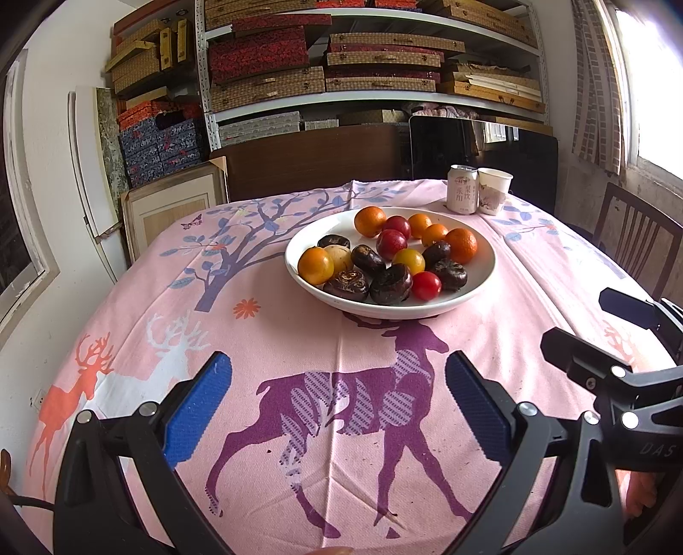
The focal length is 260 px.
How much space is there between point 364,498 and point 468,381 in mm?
108

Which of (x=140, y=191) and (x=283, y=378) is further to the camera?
(x=140, y=191)

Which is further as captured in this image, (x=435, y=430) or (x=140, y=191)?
(x=140, y=191)

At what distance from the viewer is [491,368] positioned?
7.40 inches

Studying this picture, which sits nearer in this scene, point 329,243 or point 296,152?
point 329,243

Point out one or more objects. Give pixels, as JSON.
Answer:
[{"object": "fruit bowl", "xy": [480, 278]}]

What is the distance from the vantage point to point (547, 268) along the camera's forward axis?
283mm

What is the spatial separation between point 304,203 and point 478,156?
3.235 feet

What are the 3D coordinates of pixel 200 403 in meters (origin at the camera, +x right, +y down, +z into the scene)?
(-0.048, 0.042, 0.076)

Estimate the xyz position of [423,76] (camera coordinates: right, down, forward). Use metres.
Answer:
(0.431, -1.035, 0.973)

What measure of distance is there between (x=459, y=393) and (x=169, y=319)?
311mm

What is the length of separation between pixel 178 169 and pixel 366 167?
0.980 metres

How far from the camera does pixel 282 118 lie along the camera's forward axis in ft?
3.433

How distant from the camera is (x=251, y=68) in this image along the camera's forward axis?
792 mm

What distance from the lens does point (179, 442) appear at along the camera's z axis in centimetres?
5.7

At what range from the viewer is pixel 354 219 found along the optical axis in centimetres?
40.5

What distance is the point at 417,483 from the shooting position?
0.124 metres

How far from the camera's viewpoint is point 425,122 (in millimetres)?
963
